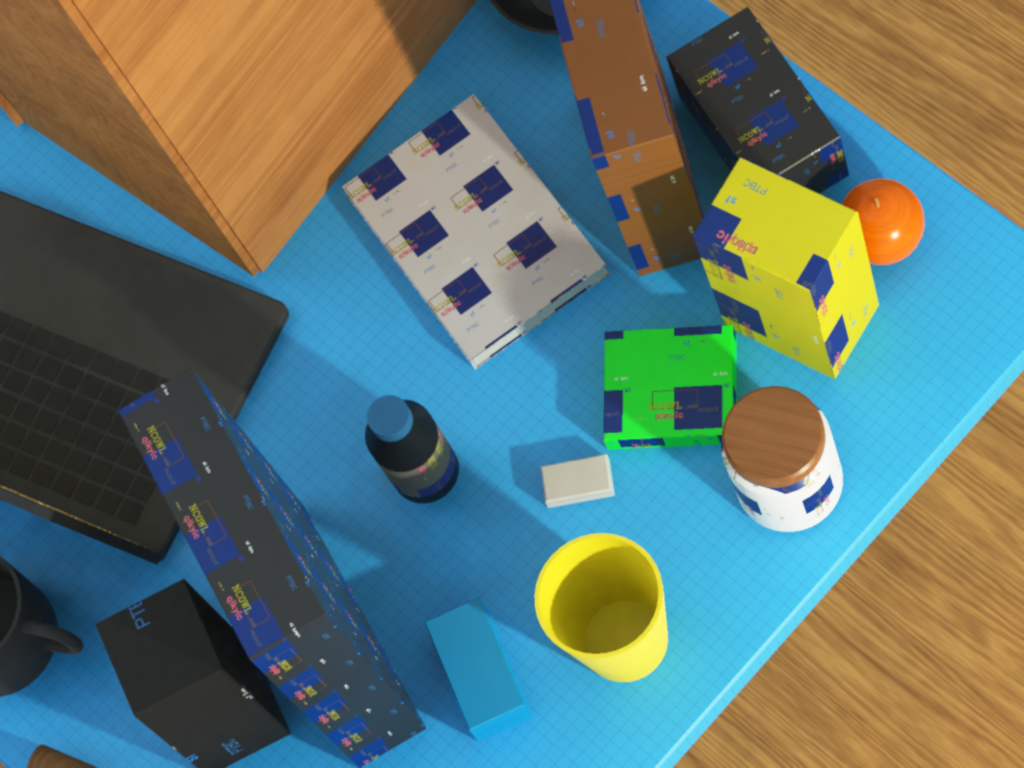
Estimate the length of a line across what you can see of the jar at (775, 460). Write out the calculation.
Actual size ≈ 7.4 cm
Edge pixels: (730, 475), (833, 441)
Size in pixels = sqrt((833 - 730)^2 + (475 - 441)^2) = 108 px
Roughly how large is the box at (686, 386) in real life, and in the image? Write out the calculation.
Actual size ≈ 9.5 cm
Edge pixels: (604, 390), (736, 384)
Size in pixels = sqrt((736 - 604)^2 + (390 - 384)^2) = 132 px
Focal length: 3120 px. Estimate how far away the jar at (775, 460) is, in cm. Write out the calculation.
Depth = focal length * actual size / size in pixels = 3120 * 7.4 / 108 = 213.8 cm
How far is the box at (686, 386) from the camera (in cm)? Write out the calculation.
Depth = focal length * actual size / size in pixels = 3120 * 9.5 / 132 = 224.5 cm
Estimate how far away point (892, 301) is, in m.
2.25
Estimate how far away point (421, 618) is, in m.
2.24
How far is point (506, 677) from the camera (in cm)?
217.3
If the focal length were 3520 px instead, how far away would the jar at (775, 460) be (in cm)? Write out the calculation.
Depth = focal length * actual size / size in pixels = 3520 * 7.4 / 108 = 241.2 cm
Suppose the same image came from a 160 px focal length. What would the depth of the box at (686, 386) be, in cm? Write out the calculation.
Depth = focal length * actual size / size in pixels = 160 * 9.5 / 132 = 11.5 cm
